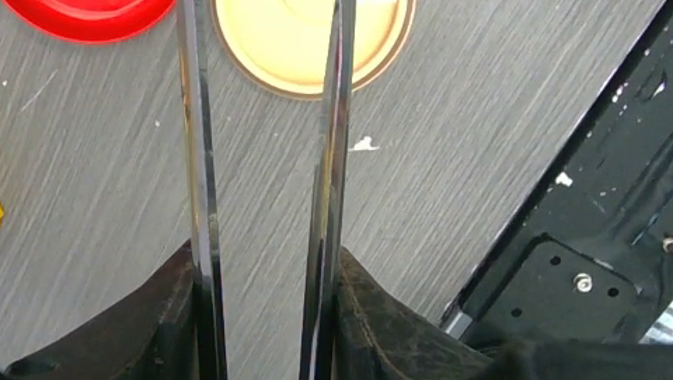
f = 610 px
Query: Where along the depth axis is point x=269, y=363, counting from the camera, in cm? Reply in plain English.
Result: 41.6cm from the camera.
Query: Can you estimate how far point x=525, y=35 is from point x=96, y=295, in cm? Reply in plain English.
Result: ~31.9cm
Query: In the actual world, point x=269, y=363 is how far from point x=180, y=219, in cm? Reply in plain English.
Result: Somewhere around 11.8cm.
